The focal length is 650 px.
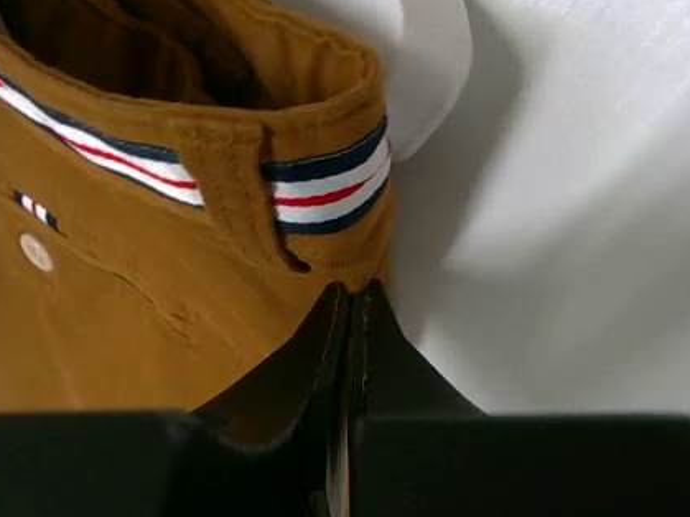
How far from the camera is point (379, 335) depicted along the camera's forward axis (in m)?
0.109

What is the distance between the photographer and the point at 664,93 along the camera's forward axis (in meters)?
0.112

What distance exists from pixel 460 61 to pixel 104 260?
0.425 feet

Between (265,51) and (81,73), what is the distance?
0.054 meters

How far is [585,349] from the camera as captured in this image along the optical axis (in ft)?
0.482

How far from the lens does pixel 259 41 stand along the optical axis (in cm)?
12.6

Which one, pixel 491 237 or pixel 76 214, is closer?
pixel 491 237

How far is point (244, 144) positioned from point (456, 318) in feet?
0.264

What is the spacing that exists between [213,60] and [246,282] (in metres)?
0.054

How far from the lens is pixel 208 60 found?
0.139 m

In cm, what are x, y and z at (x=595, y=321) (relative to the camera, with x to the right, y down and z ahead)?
(5.5, 1.4, 14.2)

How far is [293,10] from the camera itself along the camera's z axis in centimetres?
12.8

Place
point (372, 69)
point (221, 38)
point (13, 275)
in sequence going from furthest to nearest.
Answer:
point (13, 275)
point (221, 38)
point (372, 69)

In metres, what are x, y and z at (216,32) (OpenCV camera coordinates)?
(-0.027, -0.048, 0.135)

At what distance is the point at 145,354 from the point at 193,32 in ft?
0.377

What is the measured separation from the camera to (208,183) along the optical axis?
0.119 metres

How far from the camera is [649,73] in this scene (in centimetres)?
11.2

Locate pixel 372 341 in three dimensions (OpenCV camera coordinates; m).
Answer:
(0.005, 0.013, 0.105)

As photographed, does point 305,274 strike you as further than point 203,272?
No

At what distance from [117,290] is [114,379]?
0.040 meters

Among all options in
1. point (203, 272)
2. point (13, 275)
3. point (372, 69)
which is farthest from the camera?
point (13, 275)

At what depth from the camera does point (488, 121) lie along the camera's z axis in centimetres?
13.5

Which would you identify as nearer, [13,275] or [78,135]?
[78,135]
